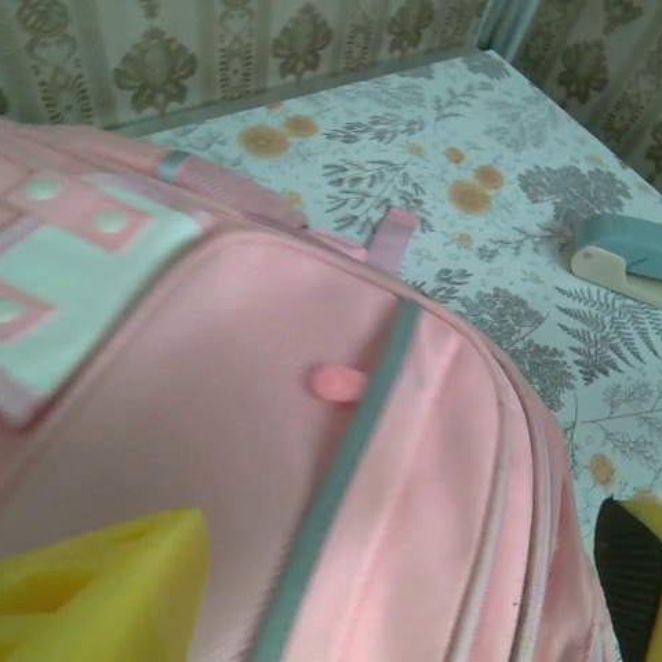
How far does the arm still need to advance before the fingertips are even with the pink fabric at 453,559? 57 mm from the fingertips.
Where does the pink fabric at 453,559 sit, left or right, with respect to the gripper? Right, as far as I can tell.
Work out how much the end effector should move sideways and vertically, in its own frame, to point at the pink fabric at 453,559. It's 17 mm right and 73 mm down in the gripper's frame.
